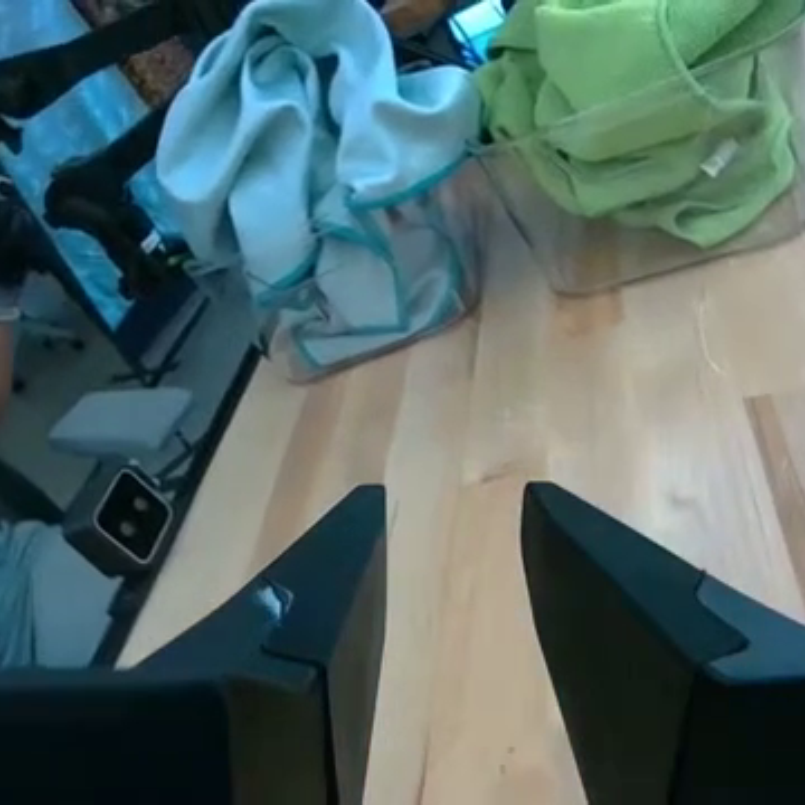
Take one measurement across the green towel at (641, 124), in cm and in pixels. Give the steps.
Physical span ≈ 16.0 cm
Opposite edges: (488, 124), (790, 124)
Span in pixels = 790 - 488 = 302 px
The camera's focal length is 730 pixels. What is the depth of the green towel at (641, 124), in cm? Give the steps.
Depth = focal length * physical span / span in pixels = 730 * 16.0 / 302 = 38.7 cm
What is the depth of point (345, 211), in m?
0.422
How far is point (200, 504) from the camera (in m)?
0.454
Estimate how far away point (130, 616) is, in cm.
39.8
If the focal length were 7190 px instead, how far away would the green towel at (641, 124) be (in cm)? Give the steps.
Depth = focal length * physical span / span in pixels = 7190 * 16.0 / 302 = 380.9 cm
